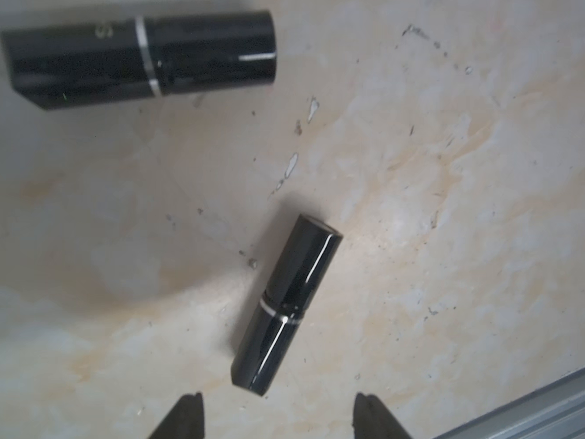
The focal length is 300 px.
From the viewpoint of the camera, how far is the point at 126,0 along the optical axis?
0.090 metres

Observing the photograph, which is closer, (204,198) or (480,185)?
(204,198)

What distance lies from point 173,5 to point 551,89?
6.22 inches

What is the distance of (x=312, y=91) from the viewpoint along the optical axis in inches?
4.44

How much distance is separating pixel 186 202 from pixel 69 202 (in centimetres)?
4.0

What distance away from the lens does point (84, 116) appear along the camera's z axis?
0.094m

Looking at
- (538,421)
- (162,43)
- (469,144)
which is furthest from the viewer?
(538,421)

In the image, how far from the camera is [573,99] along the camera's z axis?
0.147m

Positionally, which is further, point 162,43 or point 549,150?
point 549,150

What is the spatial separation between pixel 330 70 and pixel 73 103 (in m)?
0.085

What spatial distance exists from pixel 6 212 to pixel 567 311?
11.33 inches

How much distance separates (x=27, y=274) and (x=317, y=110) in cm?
12.2

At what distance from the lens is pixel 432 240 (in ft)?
0.485

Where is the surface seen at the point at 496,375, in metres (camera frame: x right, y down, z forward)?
(0.127, 0.092, 0.192)

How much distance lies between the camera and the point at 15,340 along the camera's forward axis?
105mm

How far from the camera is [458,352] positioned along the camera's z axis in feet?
0.579

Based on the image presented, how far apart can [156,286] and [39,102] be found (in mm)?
69

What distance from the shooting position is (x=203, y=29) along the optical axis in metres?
0.085

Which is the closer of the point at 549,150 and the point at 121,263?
the point at 121,263

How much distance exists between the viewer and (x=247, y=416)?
0.147m

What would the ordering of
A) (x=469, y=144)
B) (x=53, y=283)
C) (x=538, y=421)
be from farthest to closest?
(x=538, y=421) > (x=469, y=144) > (x=53, y=283)

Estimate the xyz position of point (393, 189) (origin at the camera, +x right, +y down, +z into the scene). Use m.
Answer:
(0.043, -0.012, 0.134)

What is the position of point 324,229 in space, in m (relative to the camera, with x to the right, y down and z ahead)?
(0.012, 0.004, 0.115)
